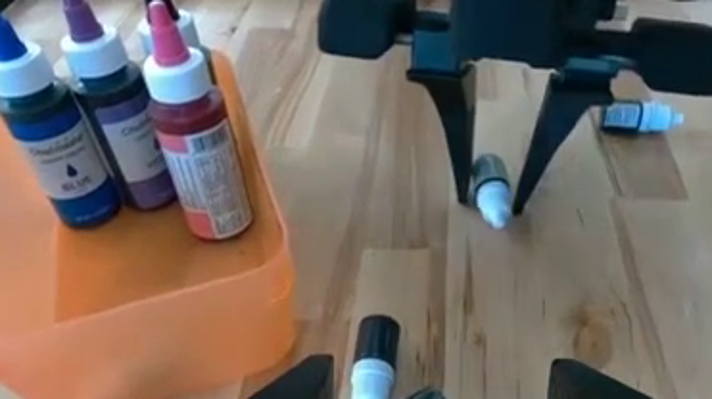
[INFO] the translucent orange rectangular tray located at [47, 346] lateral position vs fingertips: 5.3 inches left.
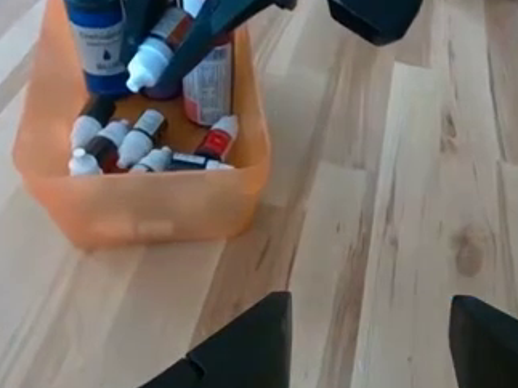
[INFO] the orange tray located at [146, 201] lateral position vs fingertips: 4.3 inches left.
